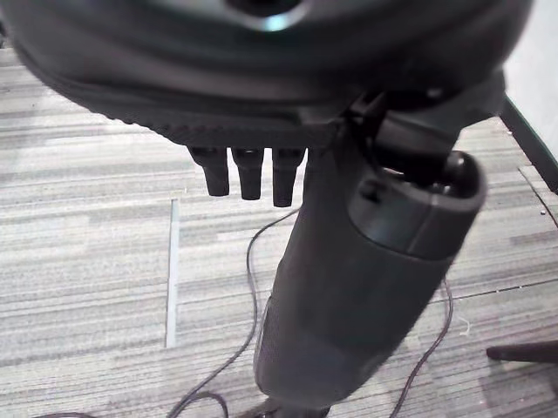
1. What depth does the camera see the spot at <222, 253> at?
0.598 m
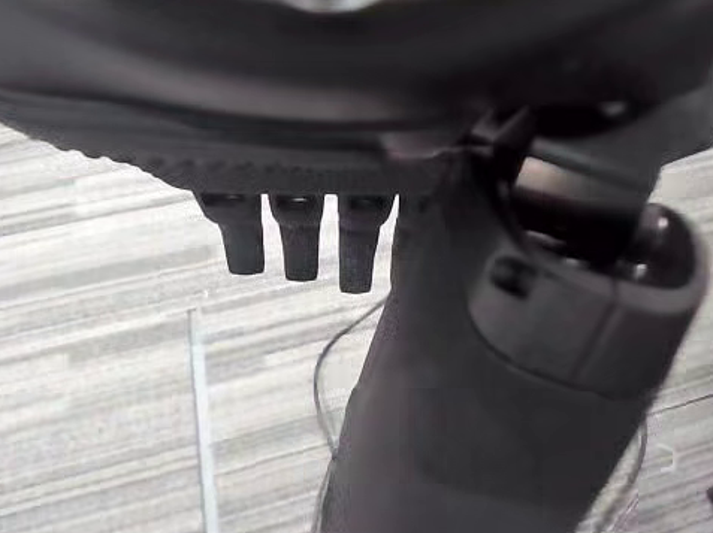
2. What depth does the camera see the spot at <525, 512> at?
0.077 m
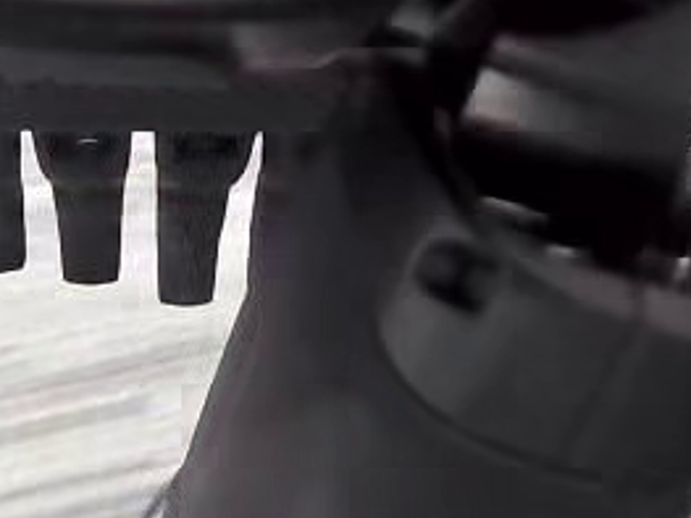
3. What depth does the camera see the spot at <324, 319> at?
0.074 m
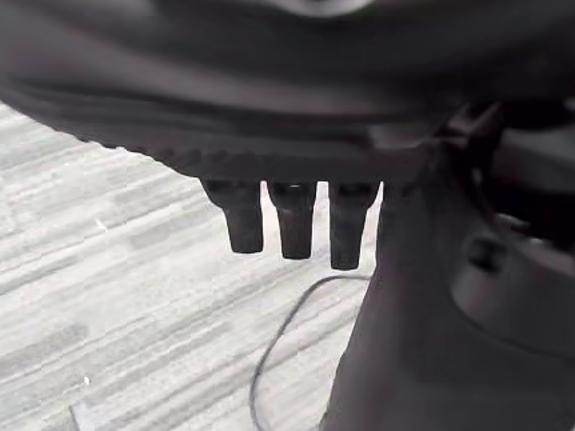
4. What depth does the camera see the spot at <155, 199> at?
0.827 m
